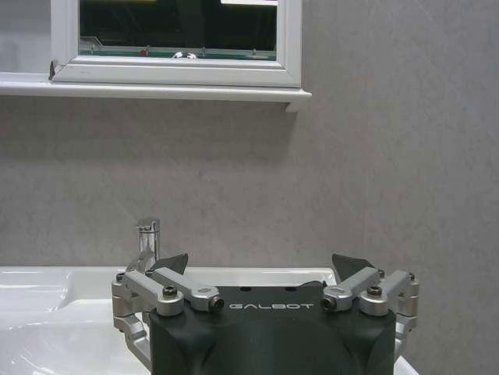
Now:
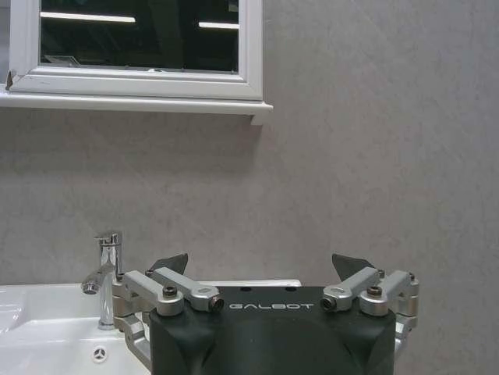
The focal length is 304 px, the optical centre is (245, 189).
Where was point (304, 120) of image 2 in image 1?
[341, 107]
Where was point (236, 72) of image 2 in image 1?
[274, 58]
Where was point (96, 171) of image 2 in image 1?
[133, 158]
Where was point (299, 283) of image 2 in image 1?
[332, 272]
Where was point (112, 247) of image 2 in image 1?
[151, 234]
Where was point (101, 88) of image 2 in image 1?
[139, 77]
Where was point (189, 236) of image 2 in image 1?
[224, 223]
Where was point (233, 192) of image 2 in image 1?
[267, 180]
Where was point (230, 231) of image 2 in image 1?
[263, 219]
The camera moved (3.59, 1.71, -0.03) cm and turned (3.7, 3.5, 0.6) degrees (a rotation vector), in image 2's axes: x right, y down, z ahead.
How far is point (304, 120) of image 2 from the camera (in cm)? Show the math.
Same point in image 1: (341, 107)
Lens distortion: small
Corrected for the turn = (341, 107) rotated by (-3.7, -3.5, -0.6) degrees = (319, 128)
Disparity in x = 319 - 304 = 15 px
Pixels from centre = 319 - 245 = 74 px
Depth = (focal length * move right - pixels from centre * move ahead) / disparity = (304 * 3.59 - 74 * (-0.03)) / 15 = (1091.36 - (-2.22)) / 15 = 1093.58 / 15 = 72.9 cm
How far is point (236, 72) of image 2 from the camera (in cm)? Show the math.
Same point in image 1: (274, 58)
Lens distortion: small
Corrected for the turn = (274, 58) rotated by (-3.7, -3.5, -0.6) degrees = (254, 81)
Disparity in x = 254 - 236 = 18 px
Pixels from centre = 254 - 245 = 9 px
Depth = (focal length * move right - pixels from centre * move ahead) / disparity = (304 * 3.59 - 9 * (-0.03)) / 18 = (1091.36 - (-0.27)) / 18 = 1091.63 / 18 = 60.6 cm
